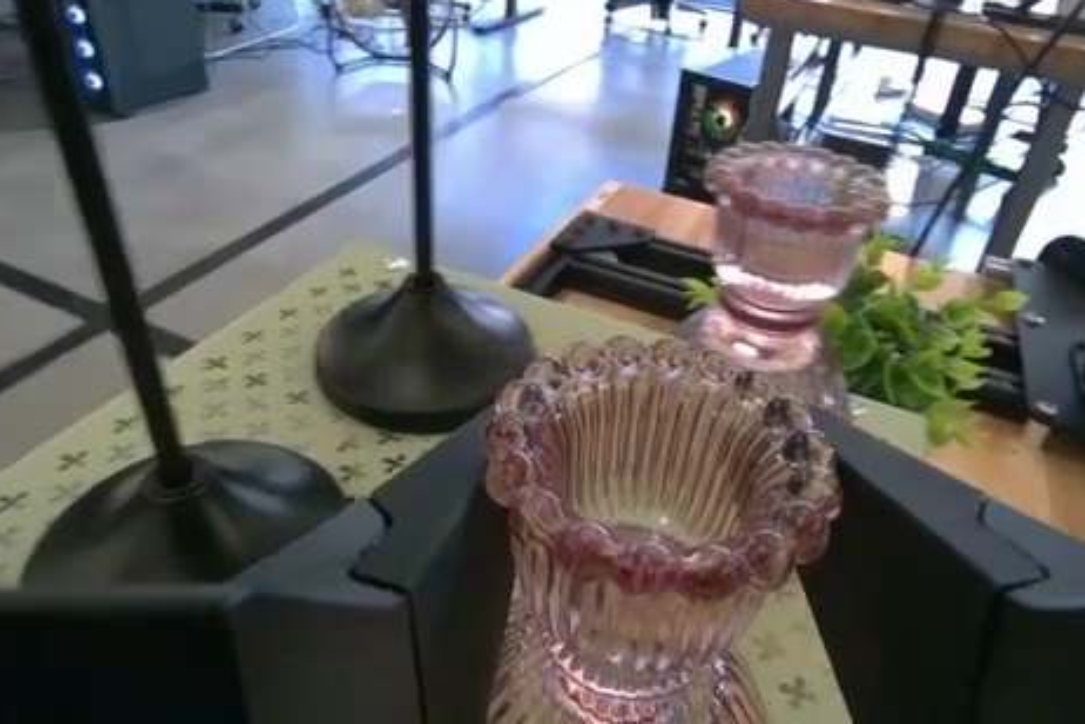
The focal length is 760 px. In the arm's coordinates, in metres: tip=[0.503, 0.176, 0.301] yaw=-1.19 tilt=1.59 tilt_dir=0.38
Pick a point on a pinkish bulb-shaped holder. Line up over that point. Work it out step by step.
Pinkish bulb-shaped holder: at (661, 468)
Going straight down, the gripper lands at: (655, 441)
Offset right in the image: about 0.001 m
Offset up in the image: about -0.005 m
Image right, in the arm's axes = (cos(yaw), sin(yaw)) = (cos(-1.19), sin(-1.19)) = (0.372, -0.928)
Image up, in the arm's axes = (-sin(yaw), cos(yaw)) = (0.928, 0.372)
Move = offset right * image right + offset up * image up = 0.001 * (0.372, -0.928) + (-0.005) * (0.928, 0.372) = (-0.004, -0.003) m
Target = tip + move = (0.503, 0.176) + (-0.004, -0.003) = (0.499, 0.173) m
Distance to move = sqrt((-0.004)^2 + (-0.003)^2) = 0.005 m
Already lined up (within 0.02 m)? 0.005 < 0.02, so yes
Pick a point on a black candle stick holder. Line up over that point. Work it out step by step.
Black candle stick holder: at (207, 508)
Going straight down, the gripper lands at: (655, 441)
Offset right in the image: about -0.089 m
Offset up in the image: about 0.042 m (as if seen from straight overhead; perspective puts the point's pixel below the landing spot)
Image right, in the arm's axes = (cos(yaw), sin(yaw)) = (cos(-1.19), sin(-1.19)) = (0.372, -0.928)
Image up, in the arm's axes = (-sin(yaw), cos(yaw)) = (0.928, 0.372)
Move = offset right * image right + offset up * image up = -0.089 * (0.372, -0.928) + 0.042 * (0.928, 0.372) = (0.006, 0.098) m
Target = tip + move = (0.503, 0.176) + (0.006, 0.098) = (0.509, 0.274) m
Distance to move = sqrt(0.006^2 + 0.098^2) = 0.098 m
Already lined up (within 0.02 m)? 0.098 >= 0.02, so no
